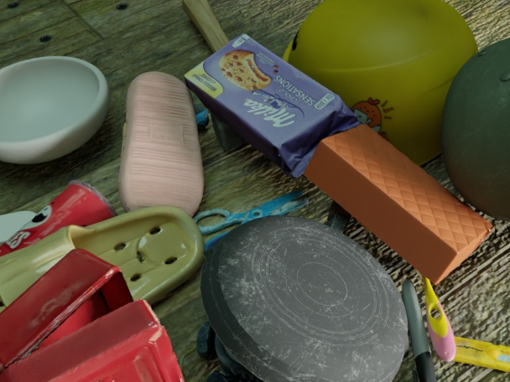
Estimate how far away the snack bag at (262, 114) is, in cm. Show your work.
Edge pixels: (189, 71), (307, 166)
Actual size parallel to the image plane ≈ 16.8 cm
Size in pixels = √((307 - 189)² + (166 - 71)²) = 151 px
Focal length ≈ 770 px
Distance from the camera = focal length × actual size / size in pixels = 770 × 16.8 / 151 = 85.7 cm
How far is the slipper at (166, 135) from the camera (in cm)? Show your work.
Edge pixels: (165, 72), (155, 206)
Actual size parallel to the image plane ≈ 15.3 cm
Size in pixels = √((165 - 155)² + (206 - 72)²) = 134 px
Distance from the camera = focal length × actual size / size in pixels = 770 × 15.3 / 134 = 87.9 cm
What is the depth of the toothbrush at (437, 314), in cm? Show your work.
Edge pixels: (423, 276), (450, 361)
Actual size parallel to the image plane ≈ 8.5 cm
Size in pixels = √((450 - 423)² + (361 - 276)²) = 89 px
Distance from the camera = focal length × actual size / size in pixels = 770 × 8.5 / 89 = 73.5 cm
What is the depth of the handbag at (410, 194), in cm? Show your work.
Edge pixels: (321, 140), (467, 257)
Actual size parallel to the image plane ≈ 18.9 cm
Size in pixels = √((467 - 321)² + (257 - 140)²) = 187 px
Distance from the camera = focal length × actual size / size in pixels = 770 × 18.9 / 187 = 77.8 cm
